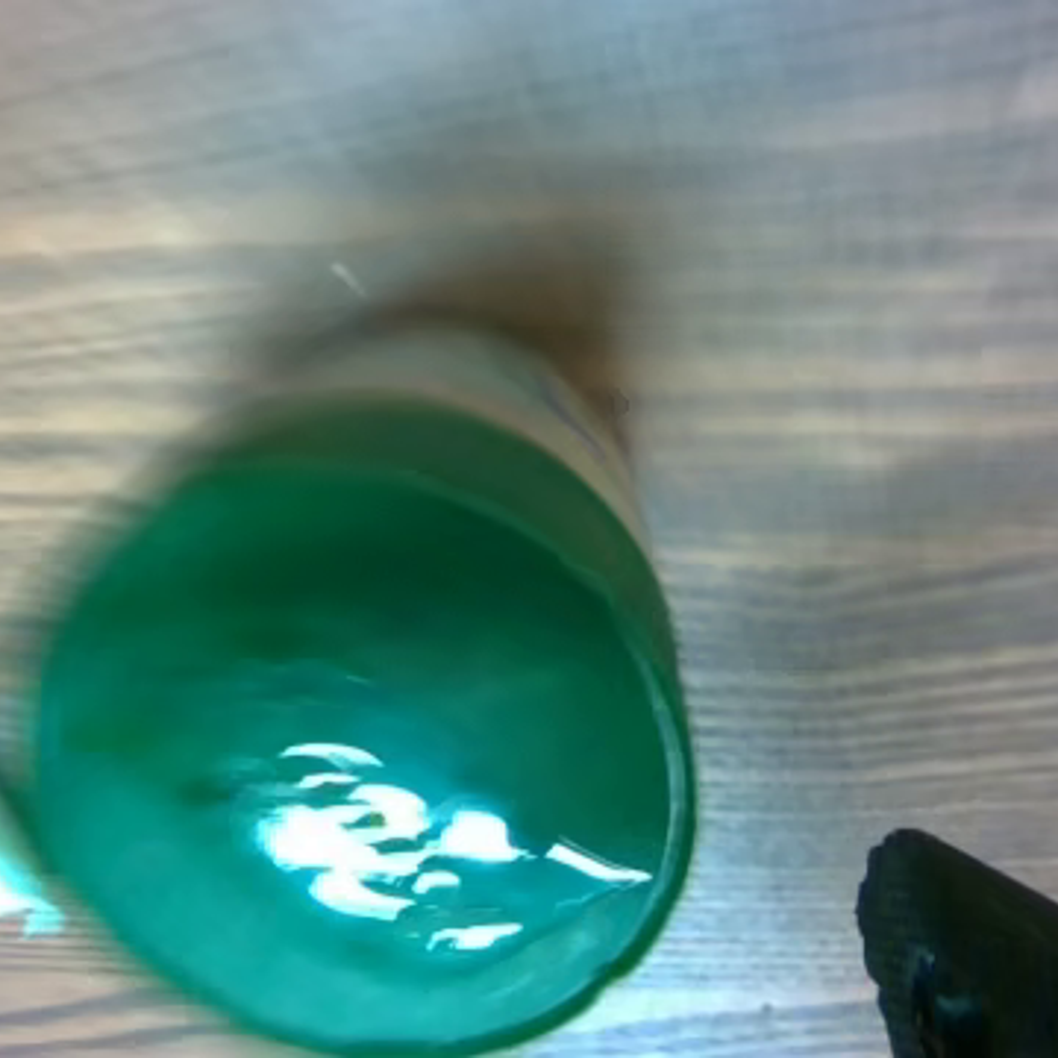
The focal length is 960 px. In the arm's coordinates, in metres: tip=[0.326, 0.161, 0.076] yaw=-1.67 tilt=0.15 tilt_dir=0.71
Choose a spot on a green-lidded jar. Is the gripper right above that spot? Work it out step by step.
Green-lidded jar: at (362, 759)
Where the gripper would land: (407, 874)
Offset right in the picture ≈ -0.003 m
Offset up in the picture ≈ 0.017 m
Picture right, in the arm's axes = (cos(yaw), sin(yaw)) = (cos(-1.67), sin(-1.67)) = (-0.099, -0.995)
Picture up, in the arm's axes = (-sin(yaw), cos(yaw)) = (0.995, -0.099)
Move = offset right × picture right + offset up × picture up = -0.003 × (-0.099, -0.995) + 0.017 × (0.995, -0.099) = (0.017, 0.001) m
New position = tip + move = (0.326, 0.161) + (0.017, 0.001) = (0.343, 0.162) m
Length of the move = √(0.017² + 0.001²) = 0.017 m
Lined up (within 0.02 m)? 0.017 < 0.02, so yes
